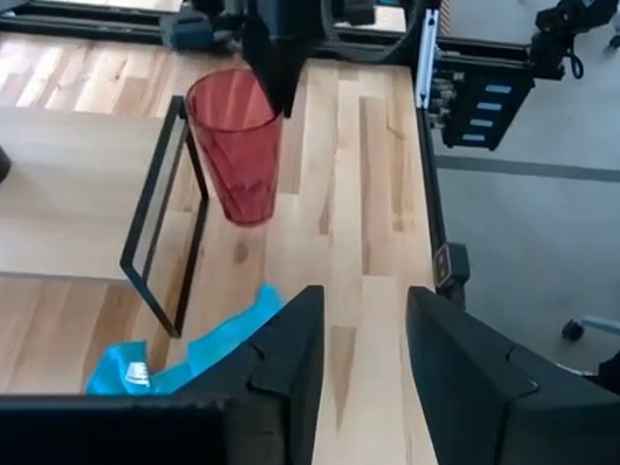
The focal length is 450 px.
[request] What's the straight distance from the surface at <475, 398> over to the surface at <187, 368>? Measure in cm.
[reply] 46.2cm.
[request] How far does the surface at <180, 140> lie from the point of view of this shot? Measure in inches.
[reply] 19.0in.
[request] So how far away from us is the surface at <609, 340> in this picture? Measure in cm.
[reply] 146.4cm.
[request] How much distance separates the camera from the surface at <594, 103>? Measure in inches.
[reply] 83.7in.
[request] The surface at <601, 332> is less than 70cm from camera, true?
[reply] Nope.
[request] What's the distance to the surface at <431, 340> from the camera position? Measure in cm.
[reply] 8.5cm.
